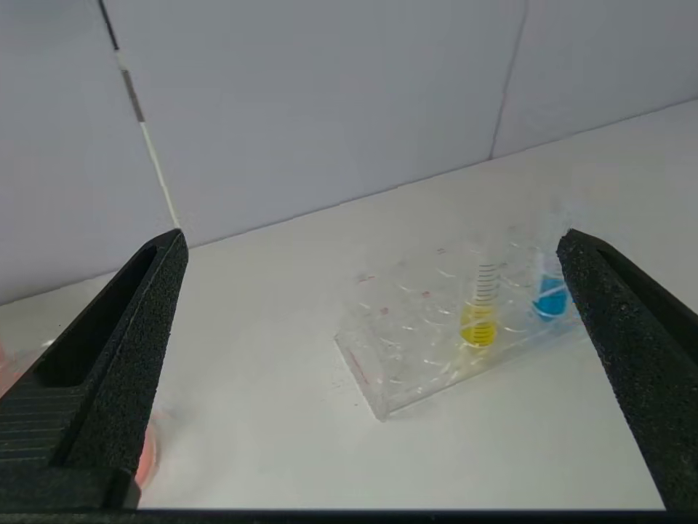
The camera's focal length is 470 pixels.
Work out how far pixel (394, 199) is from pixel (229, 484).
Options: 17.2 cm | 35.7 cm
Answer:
35.7 cm
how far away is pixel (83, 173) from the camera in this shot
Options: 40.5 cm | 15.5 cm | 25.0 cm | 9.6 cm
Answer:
40.5 cm
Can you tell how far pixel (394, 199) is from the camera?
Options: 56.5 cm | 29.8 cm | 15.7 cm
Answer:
56.5 cm
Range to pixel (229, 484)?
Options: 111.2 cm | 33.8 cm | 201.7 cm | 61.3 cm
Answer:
33.8 cm
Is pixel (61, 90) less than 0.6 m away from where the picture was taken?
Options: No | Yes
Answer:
Yes
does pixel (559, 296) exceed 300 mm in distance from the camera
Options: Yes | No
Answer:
Yes
